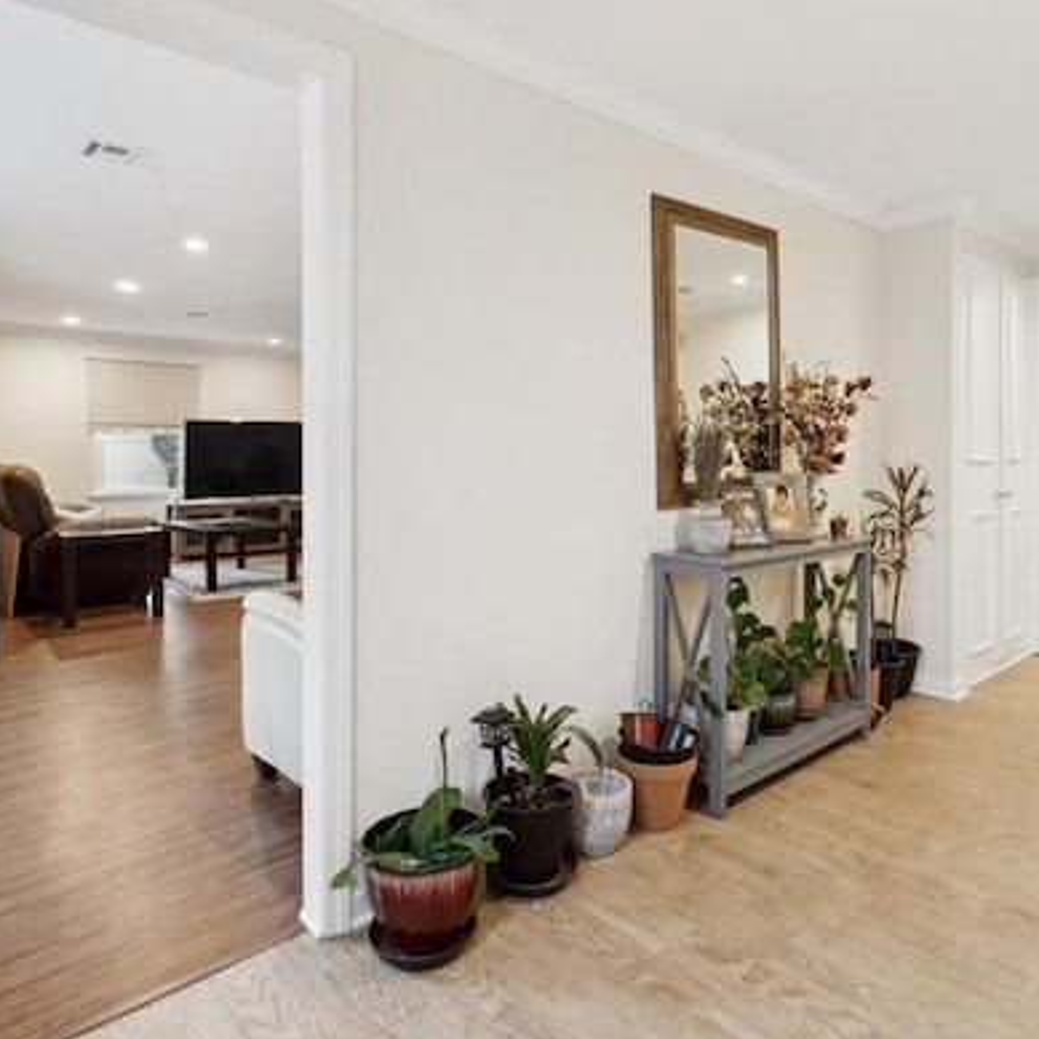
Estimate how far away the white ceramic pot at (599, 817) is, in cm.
246.5
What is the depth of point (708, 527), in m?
3.027
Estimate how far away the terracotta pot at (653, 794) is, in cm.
262.9
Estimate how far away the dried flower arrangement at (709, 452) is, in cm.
313.7
